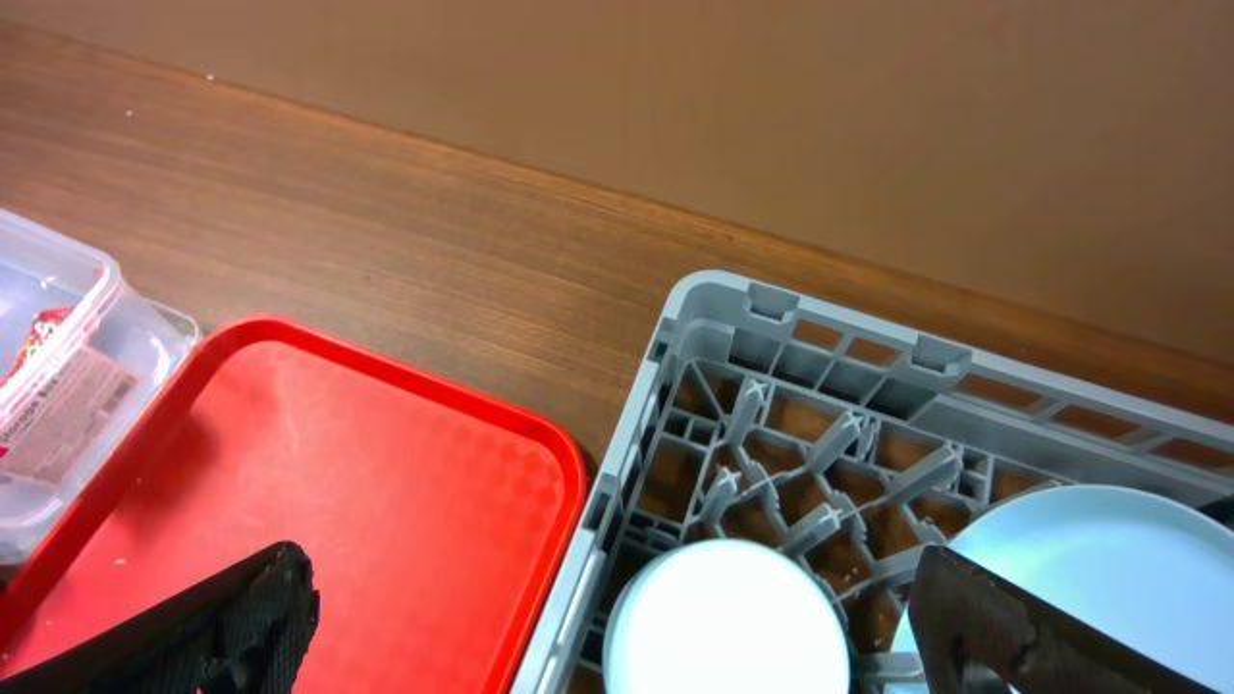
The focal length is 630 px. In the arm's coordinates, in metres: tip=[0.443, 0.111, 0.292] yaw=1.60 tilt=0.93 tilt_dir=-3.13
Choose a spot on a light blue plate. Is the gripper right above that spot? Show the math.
Light blue plate: at (1080, 560)
Spot straight below the gripper: (604, 648)
Error right in the image ≈ 0.216 m
Error up in the image ≈ 0.036 m
Image right, in the arm's axes = (cos(yaw), sin(yaw)) = (cos(1.60), sin(1.60)) = (-0.029, 1.000)
Image up, in the arm's axes = (-sin(yaw), cos(yaw)) = (-1.000, -0.029)
Move = error right × image right + error up × image up = 0.216 × (-0.029, 1.000) + 0.036 × (-1.000, -0.029) = (-0.042, 0.215) m
Target = tip + move = (0.443, 0.111) + (-0.042, 0.215) = (0.401, 0.326) m
Length of the move = √((-0.042)² + 0.215²) = 0.219 m
Lined up (within 0.02 m)? 0.219 ≥ 0.02, so no
